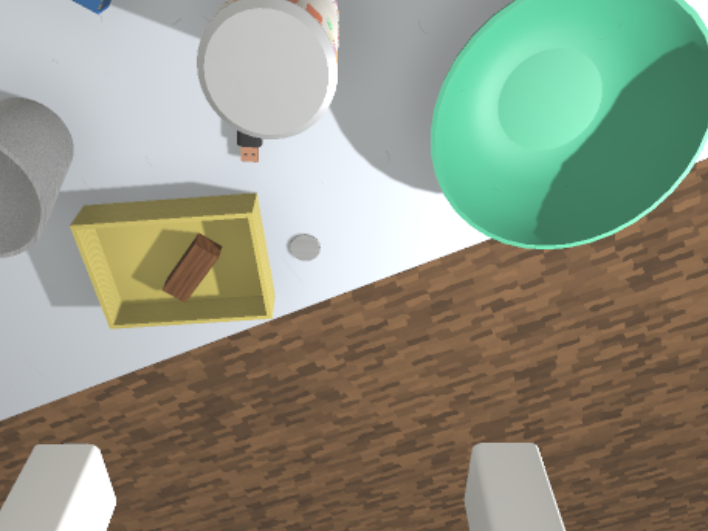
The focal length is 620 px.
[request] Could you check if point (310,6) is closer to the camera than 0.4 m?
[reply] yes
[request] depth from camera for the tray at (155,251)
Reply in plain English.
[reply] The tray at (155,251) lies at roughly 0.487 m from the camera.
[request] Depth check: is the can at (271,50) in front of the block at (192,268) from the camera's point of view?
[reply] yes
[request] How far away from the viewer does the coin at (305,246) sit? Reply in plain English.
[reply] From where the picture was taken, the coin at (305,246) is about 0.489 m away.
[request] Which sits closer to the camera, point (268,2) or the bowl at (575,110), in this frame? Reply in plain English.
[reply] Point (268,2) and the bowl at (575,110) differ in depth, and the closer of them is point (268,2).
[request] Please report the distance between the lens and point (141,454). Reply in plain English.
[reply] The depth of point (141,454) is 1.646 m.
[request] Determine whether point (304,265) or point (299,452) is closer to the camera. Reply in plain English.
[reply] For point (304,265) versus point (299,452), closer to the camera is point (304,265).
